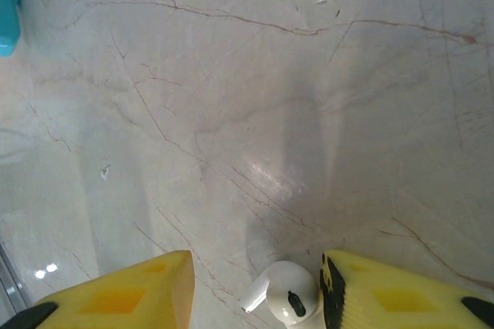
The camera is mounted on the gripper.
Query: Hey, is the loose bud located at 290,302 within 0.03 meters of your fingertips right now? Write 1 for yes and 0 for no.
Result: 1
